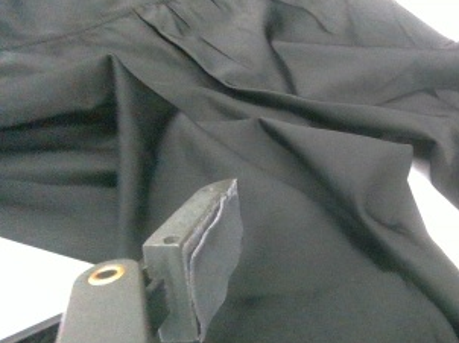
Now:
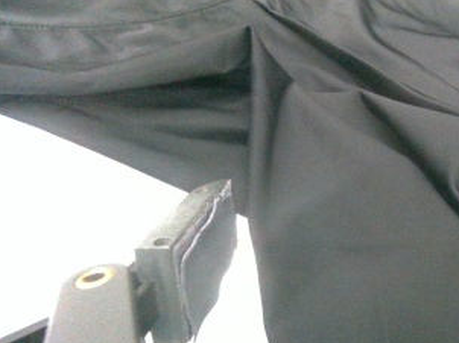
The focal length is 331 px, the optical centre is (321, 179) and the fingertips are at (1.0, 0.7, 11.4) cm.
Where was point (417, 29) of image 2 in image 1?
[327, 43]
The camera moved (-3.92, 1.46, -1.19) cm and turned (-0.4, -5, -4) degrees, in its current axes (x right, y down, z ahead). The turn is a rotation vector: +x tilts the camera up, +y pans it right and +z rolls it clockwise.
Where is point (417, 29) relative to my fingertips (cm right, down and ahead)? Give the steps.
Same point in image 1: (327, 43)
Lens distortion: small
With the camera's turn undone = (327, 43) rotated by (0.4, 5, 4) degrees = (366, 41)
Disparity in x = 366 - 417 = -51 px
Pixels from centre = 366 - 321 = 45 px
Depth = (focal length · move right - pixels from centre · move ahead) / disparity = (331 · (-3.92) - 45 · (-1.19)) / (-51) = (-1297.52 - (-53.55)) / (-51) = -1243.97 / (-51) = 24.4 cm
Right of the camera = (x - centre x) · depth / focal length = (417 - 321) · 24.4 / 331 = 7.1 cm
Down from the camera = (y - centre y) · depth / focal length = (29 - 179) · 24.4 / 331 = -11.1 cm
From the fingertips = (right, down, depth) - fingertips = (7.1, -11.1, 24.4) - (1.0, 0.7, 11.4) = (6.1, -11.8, 13.0) cm
Would the fingertips close on that exact spot? no
